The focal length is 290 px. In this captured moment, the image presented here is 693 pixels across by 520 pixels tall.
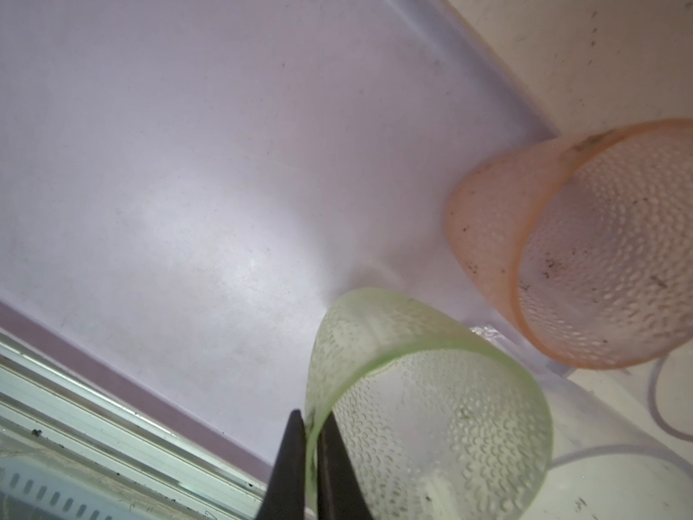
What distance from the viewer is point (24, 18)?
12.1 centimetres

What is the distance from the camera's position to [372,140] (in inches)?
6.21

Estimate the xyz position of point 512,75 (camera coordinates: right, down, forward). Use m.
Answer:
(0.082, -0.086, 0.158)

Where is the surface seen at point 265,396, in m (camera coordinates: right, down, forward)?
(-0.058, 0.089, 0.197)

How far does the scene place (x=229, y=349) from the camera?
7.23 inches

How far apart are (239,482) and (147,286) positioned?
0.164 metres

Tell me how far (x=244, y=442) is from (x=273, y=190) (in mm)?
173

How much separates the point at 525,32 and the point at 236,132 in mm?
149

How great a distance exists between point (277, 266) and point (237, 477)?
0.170 metres

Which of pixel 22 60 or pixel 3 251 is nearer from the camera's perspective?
pixel 22 60

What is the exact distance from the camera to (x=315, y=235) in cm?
16.9

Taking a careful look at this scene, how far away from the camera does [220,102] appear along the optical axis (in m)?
0.143

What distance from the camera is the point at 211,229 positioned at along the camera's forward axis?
160mm

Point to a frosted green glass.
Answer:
(426, 405)

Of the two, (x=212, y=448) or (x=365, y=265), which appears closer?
(x=365, y=265)

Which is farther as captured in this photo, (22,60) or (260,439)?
(260,439)

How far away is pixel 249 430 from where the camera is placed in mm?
205

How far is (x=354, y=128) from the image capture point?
155mm
